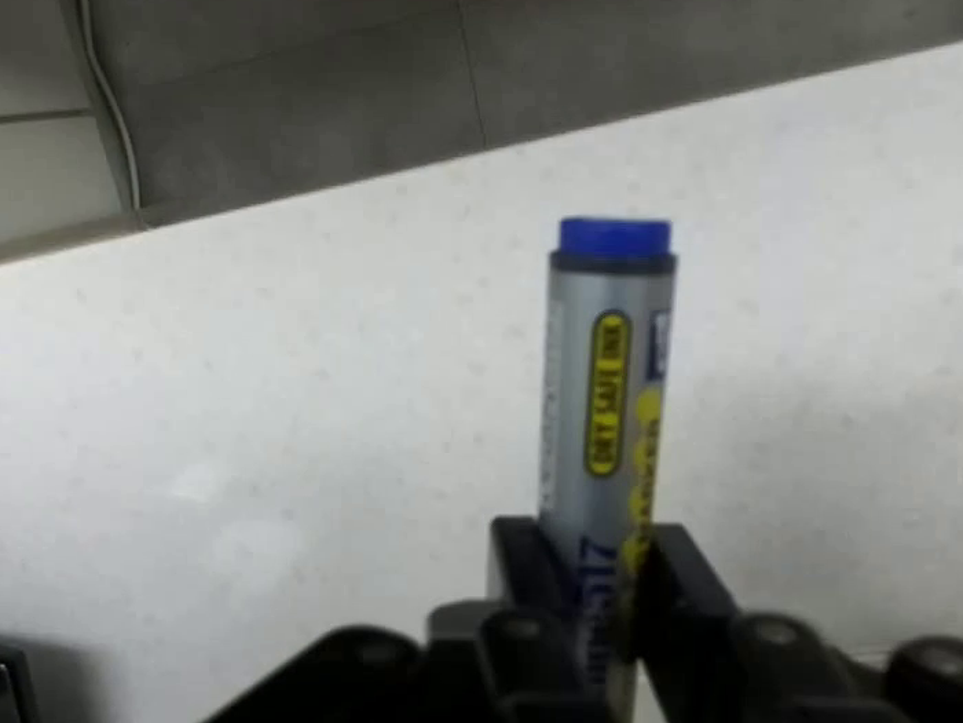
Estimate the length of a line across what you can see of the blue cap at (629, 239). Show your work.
Physical span ≈ 1.5 cm
Edge pixels: (559, 236), (669, 241)
Span in pixels = √((669 − 559)² + (241 − 236)²) = 110 px
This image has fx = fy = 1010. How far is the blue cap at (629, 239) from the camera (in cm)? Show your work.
Depth = focal length × physical span ÷ span in pixels = 1010 × 1.5 ÷ 110 = 13.8 cm
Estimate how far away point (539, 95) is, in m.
1.082
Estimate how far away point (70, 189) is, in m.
1.052
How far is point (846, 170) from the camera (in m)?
0.245
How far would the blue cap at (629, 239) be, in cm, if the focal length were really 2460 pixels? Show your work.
Depth = focal length × physical span ÷ span in pixels = 2460 × 1.5 ÷ 110 = 33.5 cm
